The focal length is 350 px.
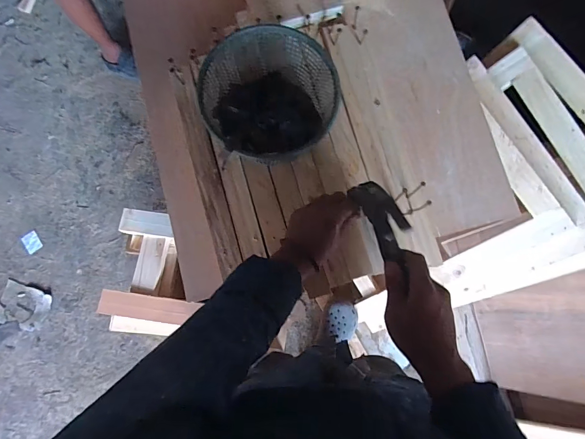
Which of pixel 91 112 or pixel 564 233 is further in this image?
pixel 91 112

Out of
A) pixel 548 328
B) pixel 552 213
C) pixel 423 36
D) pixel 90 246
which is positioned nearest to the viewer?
pixel 423 36

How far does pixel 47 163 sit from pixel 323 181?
4.291 feet

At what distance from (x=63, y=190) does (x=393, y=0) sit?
129.7 cm

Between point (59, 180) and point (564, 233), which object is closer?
point (564, 233)

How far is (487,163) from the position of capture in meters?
0.62

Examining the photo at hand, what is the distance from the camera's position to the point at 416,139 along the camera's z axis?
2.064ft

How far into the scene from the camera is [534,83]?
0.86 meters

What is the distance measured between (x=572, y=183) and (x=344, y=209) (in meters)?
0.69

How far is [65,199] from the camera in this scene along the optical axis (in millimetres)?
1338

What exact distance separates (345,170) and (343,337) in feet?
2.42

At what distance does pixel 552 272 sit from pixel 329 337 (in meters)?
0.64

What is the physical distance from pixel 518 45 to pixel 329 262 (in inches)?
31.02

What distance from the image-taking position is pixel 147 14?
62.9 centimetres

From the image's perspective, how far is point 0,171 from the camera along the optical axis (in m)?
1.35

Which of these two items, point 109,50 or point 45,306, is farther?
point 109,50

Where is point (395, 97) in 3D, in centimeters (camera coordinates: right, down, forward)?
(18.8, -22.3, 64.6)

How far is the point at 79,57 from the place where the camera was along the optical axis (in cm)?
146.3

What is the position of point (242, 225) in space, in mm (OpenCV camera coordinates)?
(-76, 10, 541)

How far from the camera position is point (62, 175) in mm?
1366

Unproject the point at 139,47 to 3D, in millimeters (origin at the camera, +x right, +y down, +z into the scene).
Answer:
(-274, -307, 631)

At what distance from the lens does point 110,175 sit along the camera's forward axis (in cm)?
136.1

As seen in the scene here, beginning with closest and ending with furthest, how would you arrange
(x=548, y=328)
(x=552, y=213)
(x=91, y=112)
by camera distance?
(x=552, y=213) → (x=548, y=328) → (x=91, y=112)
